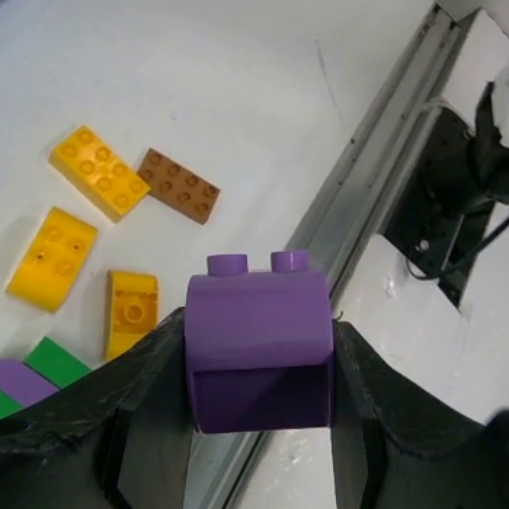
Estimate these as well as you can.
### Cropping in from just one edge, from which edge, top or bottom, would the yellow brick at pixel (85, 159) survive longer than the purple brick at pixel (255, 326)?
bottom

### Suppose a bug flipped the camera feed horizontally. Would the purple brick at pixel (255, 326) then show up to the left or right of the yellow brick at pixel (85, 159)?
left

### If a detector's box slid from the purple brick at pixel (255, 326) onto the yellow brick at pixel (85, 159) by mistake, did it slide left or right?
left

